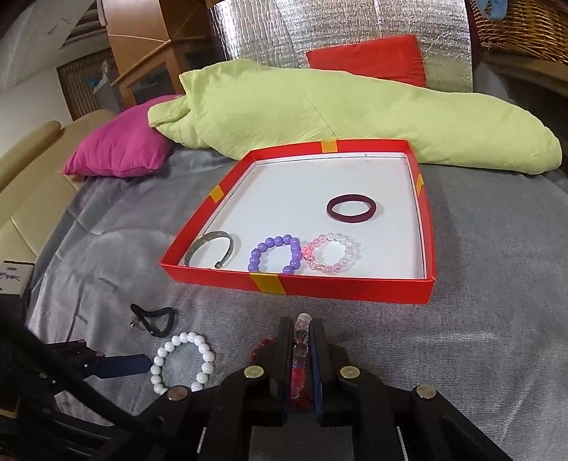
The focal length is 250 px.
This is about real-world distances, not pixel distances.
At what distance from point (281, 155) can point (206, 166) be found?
8.91 inches

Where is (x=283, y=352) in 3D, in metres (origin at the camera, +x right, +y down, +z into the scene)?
(-0.001, 0.047, 0.087)

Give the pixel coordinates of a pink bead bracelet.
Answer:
(332, 253)

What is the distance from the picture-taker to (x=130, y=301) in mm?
252

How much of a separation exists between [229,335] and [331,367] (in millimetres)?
131

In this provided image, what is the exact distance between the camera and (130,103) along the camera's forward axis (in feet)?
3.020

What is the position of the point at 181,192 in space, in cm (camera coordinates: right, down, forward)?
(-19.9, -7.7, 45.1)

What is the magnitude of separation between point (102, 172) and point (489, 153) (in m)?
0.894

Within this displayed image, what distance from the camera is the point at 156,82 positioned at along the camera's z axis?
0.843 m

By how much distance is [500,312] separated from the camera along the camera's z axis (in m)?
0.132

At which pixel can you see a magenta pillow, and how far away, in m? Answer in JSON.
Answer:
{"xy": [121, 153], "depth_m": 0.545}

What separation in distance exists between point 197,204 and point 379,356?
0.348 metres

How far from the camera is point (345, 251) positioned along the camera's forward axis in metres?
0.217

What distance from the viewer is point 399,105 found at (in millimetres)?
323

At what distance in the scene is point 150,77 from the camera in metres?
0.822

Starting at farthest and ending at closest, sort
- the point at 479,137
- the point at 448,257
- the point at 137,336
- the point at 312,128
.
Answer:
the point at 312,128 > the point at 479,137 > the point at 137,336 > the point at 448,257

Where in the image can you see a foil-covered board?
(342, 29)

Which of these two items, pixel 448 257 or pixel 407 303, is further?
pixel 448 257

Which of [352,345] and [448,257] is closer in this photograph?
[352,345]

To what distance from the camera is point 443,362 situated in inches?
4.83

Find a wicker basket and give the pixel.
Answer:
[534,21]

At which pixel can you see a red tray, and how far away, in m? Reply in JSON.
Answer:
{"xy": [428, 237], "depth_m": 0.181}

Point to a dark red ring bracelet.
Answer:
(352, 208)
